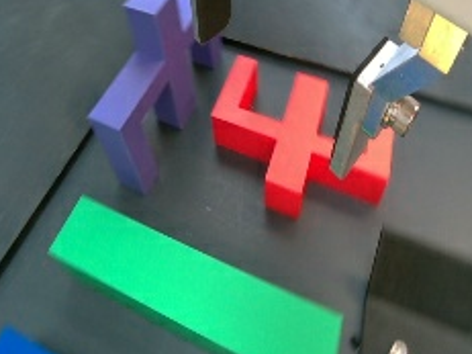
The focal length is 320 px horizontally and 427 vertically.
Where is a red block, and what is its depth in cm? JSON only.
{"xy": [295, 152], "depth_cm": 26.5}
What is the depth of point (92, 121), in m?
0.24
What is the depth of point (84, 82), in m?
0.32
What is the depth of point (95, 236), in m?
0.23
